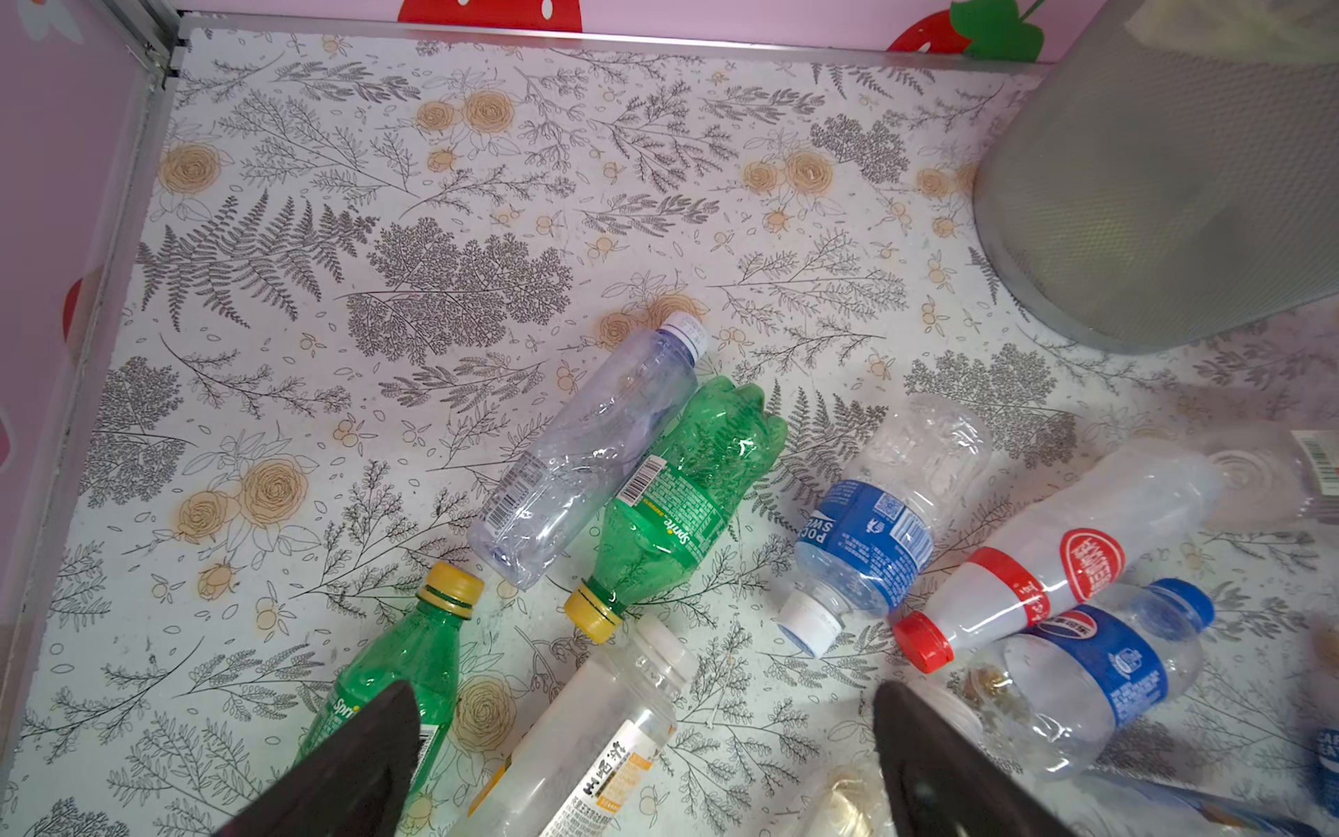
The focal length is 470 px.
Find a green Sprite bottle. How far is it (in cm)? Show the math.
Location: (667, 515)
Endpoints: (582, 629), (762, 390)
Size in the image = √((762 − 582)² + (629 − 390)²) = 299 px
Actual size ≈ 16.0 cm
Depth = focal length × actual size ÷ size in the image = 470 × 16.0 ÷ 299 = 25.2 cm
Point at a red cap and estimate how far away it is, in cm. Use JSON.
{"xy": [918, 635], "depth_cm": 28.1}
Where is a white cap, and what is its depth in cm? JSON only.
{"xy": [811, 626], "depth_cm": 25.6}
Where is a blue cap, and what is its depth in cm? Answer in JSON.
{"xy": [1178, 591], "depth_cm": 29.0}
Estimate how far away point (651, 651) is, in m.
0.247
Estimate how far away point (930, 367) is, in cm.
35.2
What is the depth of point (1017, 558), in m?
0.280
